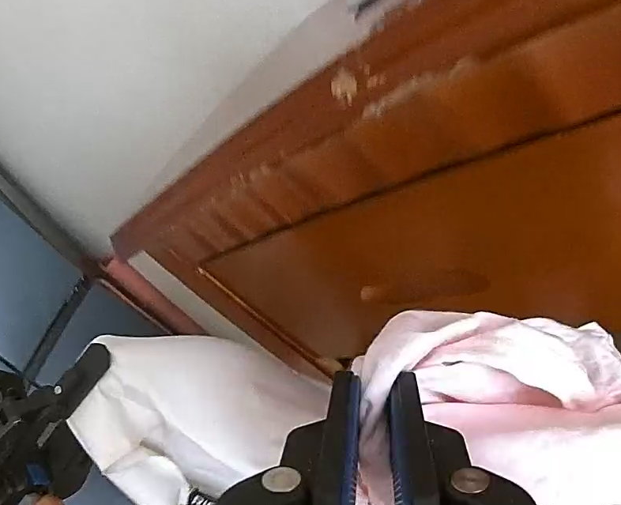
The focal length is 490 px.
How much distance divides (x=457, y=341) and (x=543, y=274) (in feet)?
0.431

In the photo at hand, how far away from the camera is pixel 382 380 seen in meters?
0.113

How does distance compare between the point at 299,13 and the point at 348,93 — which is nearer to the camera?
the point at 348,93

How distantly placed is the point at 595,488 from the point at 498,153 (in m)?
0.131

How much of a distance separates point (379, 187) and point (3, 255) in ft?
5.162

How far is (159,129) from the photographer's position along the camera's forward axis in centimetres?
92.4

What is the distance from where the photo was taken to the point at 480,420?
0.111 m

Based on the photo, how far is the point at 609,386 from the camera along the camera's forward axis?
4.44 inches

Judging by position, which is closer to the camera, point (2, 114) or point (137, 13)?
point (137, 13)

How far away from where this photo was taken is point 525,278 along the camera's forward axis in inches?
9.12

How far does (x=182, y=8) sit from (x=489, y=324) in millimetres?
709

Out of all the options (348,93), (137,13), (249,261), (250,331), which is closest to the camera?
(348,93)

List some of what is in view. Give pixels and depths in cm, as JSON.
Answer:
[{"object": "wooden dresser", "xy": [517, 142], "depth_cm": 17.3}, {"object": "pale pink undergarment", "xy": [524, 403], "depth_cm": 11.4}]

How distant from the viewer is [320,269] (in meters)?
0.315

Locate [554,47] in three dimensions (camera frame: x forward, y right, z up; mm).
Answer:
(133, 77, 67)

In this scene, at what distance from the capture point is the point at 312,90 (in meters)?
0.171

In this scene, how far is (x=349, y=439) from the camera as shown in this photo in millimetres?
86

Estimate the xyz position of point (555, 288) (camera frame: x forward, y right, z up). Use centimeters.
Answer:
(22.6, 12.4, -1.9)
